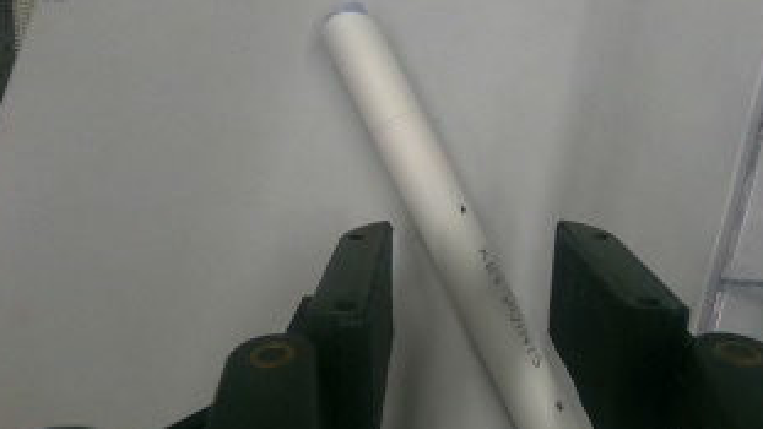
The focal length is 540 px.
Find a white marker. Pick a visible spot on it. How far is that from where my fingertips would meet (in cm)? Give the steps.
Where the fingertips would meet: pixel (458, 261), depth ≈ 11.2 cm
White marker: pixel (364, 60), depth ≈ 11.9 cm
Ahead = object depth − fingertip depth = 11.9 − 11.2 = 0.7 cm
Right of the fingertips ≈ -2.0 cm
Down from the fingertips ≈ -4.5 cm
Total distance = √(ahead² + right² + down²) = √(0.7² + (-2.0)² + (-4.5)²) = 5.0 cm
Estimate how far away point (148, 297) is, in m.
0.12
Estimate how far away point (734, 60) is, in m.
0.14
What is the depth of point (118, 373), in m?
0.12
